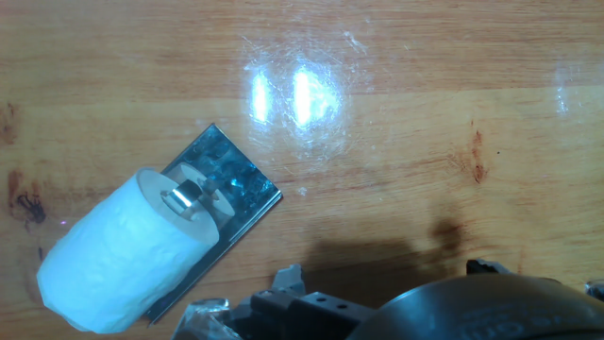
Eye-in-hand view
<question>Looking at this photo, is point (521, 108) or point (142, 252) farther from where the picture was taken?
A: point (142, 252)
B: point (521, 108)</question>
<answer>B</answer>
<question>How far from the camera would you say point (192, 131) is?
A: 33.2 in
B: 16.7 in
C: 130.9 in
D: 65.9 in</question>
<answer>B</answer>
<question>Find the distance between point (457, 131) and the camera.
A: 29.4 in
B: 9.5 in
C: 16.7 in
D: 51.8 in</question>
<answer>C</answer>
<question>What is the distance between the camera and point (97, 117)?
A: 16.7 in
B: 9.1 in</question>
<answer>A</answer>
